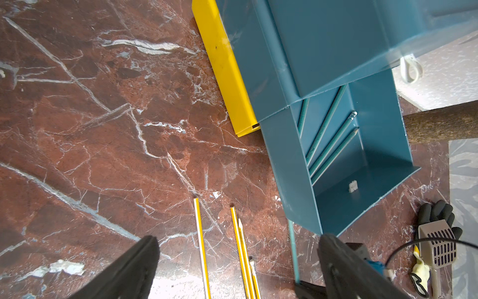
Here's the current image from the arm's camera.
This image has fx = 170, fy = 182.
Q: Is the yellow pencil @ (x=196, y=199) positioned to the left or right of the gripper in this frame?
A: left
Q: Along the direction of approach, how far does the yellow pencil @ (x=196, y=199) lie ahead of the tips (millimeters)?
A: 127
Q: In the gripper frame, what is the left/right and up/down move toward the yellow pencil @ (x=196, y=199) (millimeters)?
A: left: 61, down: 87
